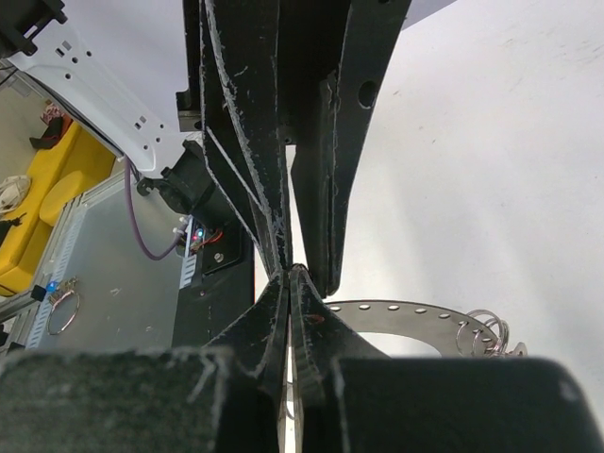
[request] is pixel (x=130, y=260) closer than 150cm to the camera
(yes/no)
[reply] yes
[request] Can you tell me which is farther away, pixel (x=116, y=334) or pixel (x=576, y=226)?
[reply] I'd go with pixel (x=116, y=334).
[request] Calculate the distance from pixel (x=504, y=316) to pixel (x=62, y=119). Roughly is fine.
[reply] I'd say 341cm.
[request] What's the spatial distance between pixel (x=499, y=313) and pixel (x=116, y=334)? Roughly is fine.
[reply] It's about 54cm.
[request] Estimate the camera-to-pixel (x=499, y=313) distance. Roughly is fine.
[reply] The depth is 36cm.
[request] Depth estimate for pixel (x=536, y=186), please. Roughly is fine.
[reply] I'd say 42cm.
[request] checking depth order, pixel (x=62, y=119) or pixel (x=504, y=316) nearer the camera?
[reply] I'd say pixel (x=504, y=316).
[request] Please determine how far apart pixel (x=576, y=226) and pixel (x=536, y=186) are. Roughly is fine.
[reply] Around 6cm.
